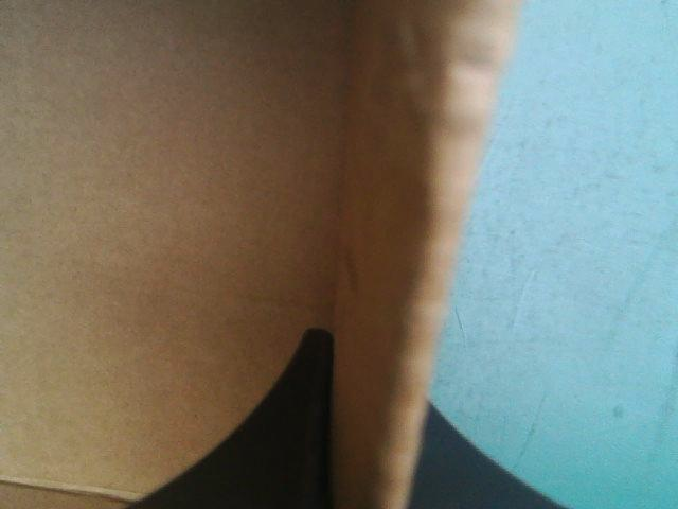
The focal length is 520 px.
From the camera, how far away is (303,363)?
0.330 ft

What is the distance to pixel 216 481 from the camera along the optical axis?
64 millimetres

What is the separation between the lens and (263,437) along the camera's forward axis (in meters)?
0.08

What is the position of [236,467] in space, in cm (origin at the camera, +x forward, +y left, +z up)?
(6.8, 1.3, -3.1)

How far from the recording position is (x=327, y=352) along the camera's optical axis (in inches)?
4.15

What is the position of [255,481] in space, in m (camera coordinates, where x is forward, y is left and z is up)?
(0.064, 0.010, -0.031)

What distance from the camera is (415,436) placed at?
0.254 feet

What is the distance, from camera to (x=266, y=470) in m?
0.07

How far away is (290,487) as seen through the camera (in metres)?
0.06

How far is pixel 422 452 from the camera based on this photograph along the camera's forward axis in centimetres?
7.3

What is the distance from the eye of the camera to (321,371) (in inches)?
3.83
